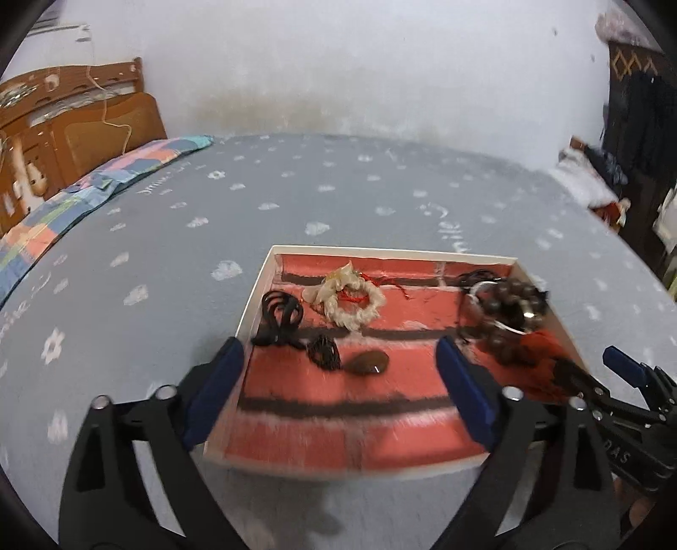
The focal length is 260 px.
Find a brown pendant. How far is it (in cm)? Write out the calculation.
Location: (367, 363)
Opposite edges: (342, 365), (389, 360)
Apparent size = sqrt((389 - 342)^2 + (365 - 360)^2) = 47 px
Actual size: about 4.0 cm
Depth = focal length * actual size / apparent size = 260 * 4.0 / 47 = 22.1 cm
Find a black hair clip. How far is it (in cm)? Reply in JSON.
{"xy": [280, 314], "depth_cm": 21.7}
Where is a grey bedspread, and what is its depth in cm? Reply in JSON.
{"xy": [127, 296], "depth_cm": 25.3}
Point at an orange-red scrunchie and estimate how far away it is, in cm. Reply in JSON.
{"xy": [541, 347], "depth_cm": 16.5}
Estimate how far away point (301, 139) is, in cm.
103.9
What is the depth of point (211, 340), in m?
0.224
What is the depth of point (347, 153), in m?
0.841
